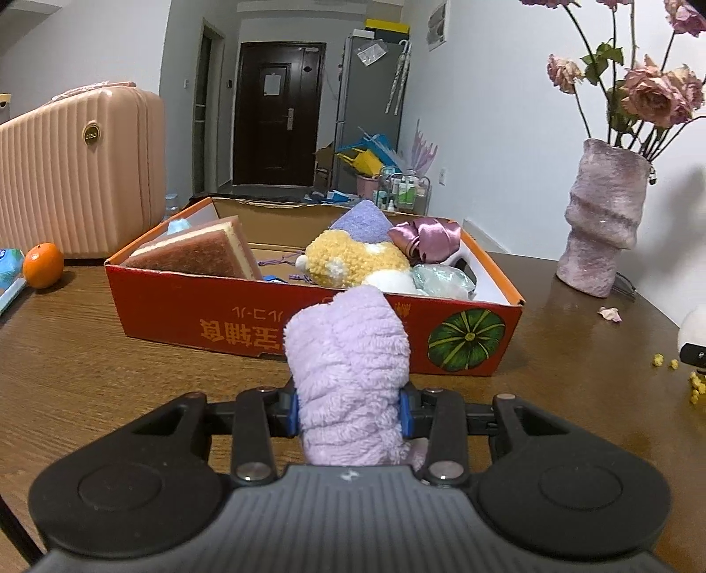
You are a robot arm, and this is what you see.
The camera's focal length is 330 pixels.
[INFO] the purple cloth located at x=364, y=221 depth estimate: 379 mm
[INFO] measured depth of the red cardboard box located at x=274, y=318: 219 mm
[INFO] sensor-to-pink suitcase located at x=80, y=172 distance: 279 mm
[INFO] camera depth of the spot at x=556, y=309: 366 mm
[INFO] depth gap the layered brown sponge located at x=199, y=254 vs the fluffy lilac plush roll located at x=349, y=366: 87 mm
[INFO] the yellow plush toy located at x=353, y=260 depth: 291 mm
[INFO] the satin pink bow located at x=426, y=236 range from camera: 287 mm
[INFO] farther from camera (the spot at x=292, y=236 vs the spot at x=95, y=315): the spot at x=292, y=236
